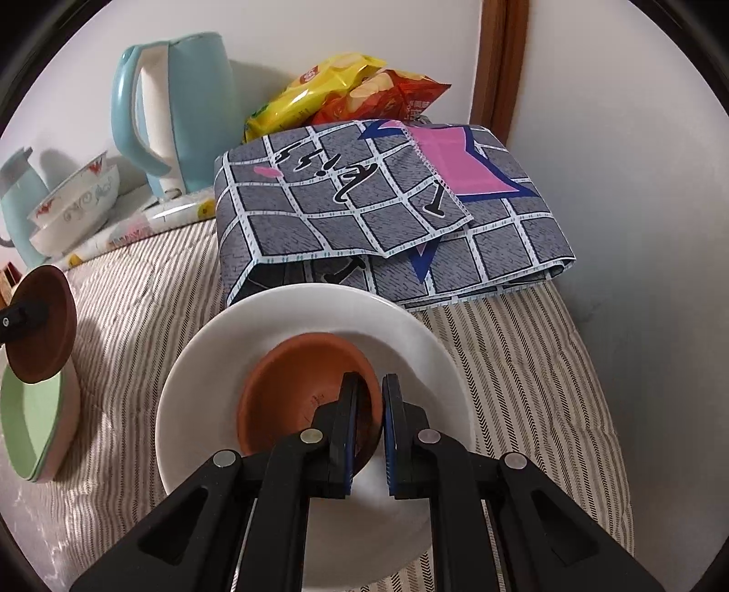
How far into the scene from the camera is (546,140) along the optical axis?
27.8 centimetres

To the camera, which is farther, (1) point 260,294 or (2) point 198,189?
(2) point 198,189

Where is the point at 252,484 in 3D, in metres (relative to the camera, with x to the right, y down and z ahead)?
(-0.033, 0.049, 0.063)

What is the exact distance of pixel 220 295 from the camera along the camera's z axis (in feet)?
0.627

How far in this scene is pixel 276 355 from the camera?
11.7 centimetres

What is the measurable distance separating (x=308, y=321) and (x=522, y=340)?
5.57 inches

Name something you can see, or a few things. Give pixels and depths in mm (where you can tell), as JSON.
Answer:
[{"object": "terracotta bowl", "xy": [292, 392], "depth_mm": 126}, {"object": "white plate", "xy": [274, 328], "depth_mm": 123}, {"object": "green plate", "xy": [32, 424]}, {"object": "folded grey checked cloth", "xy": [378, 210], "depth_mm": 191}]

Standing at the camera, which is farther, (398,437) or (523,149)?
(523,149)

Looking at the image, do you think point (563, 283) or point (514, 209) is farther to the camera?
point (563, 283)

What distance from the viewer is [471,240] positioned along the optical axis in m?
0.191

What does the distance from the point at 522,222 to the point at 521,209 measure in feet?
0.041

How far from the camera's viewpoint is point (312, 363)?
0.408ft

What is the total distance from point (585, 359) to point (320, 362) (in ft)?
0.623

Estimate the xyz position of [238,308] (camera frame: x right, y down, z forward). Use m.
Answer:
(-0.058, -0.001, 0.114)

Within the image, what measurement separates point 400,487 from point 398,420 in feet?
0.086

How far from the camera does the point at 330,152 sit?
0.657ft

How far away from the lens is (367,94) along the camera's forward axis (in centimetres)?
19.5

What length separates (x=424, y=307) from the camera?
186mm
